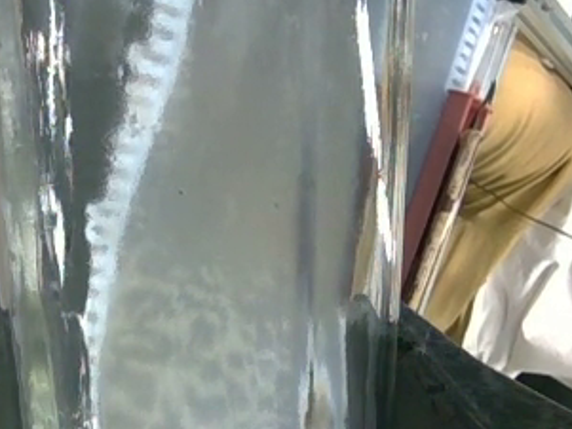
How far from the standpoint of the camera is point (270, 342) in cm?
10.8

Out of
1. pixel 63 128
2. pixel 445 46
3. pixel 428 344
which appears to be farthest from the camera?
pixel 445 46

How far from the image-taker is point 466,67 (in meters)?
0.694

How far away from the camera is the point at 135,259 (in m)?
0.099

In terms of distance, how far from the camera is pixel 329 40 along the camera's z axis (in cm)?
9.9

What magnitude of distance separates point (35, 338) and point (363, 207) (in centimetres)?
4.5

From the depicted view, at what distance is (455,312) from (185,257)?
98.8cm

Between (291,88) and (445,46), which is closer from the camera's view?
(291,88)

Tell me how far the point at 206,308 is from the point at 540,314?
102.1 cm

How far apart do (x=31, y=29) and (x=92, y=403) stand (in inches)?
1.87

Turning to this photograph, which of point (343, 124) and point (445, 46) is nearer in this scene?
point (343, 124)

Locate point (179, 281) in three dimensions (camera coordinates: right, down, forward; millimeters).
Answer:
(-13, 8, 102)

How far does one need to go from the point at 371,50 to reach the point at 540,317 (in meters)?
1.020

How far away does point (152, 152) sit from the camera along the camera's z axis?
96mm

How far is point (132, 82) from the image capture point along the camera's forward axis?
0.093 meters

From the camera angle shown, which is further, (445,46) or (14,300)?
(445,46)

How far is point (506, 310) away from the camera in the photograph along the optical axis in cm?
109.0

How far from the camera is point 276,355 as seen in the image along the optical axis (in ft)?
0.356

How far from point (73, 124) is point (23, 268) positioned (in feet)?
0.064

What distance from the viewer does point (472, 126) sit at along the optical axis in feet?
2.292

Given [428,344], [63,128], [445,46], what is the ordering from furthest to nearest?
[445,46] → [428,344] → [63,128]

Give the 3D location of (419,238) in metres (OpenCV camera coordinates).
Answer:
(0.107, 0.019, 0.691)

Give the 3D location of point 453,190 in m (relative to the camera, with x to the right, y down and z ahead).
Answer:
(0.136, -0.020, 0.694)
